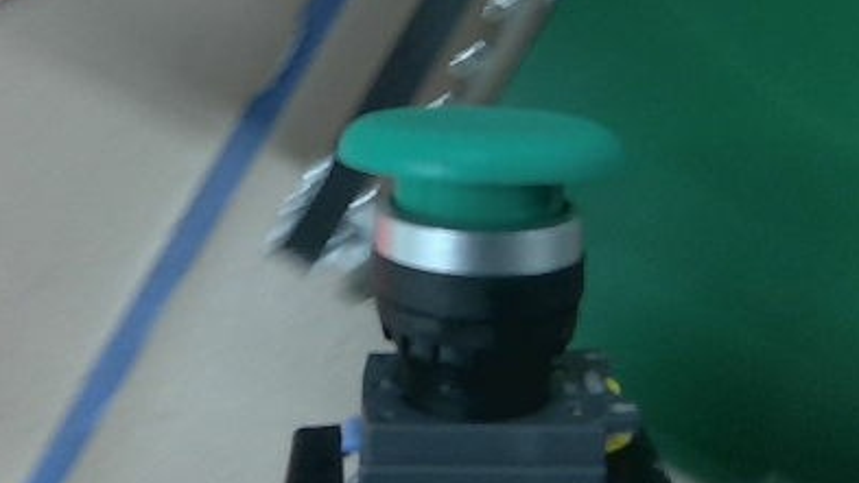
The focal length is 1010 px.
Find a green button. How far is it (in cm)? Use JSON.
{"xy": [471, 167], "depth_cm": 12.6}
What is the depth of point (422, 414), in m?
0.13
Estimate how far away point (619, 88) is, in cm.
22.1
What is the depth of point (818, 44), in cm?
22.2
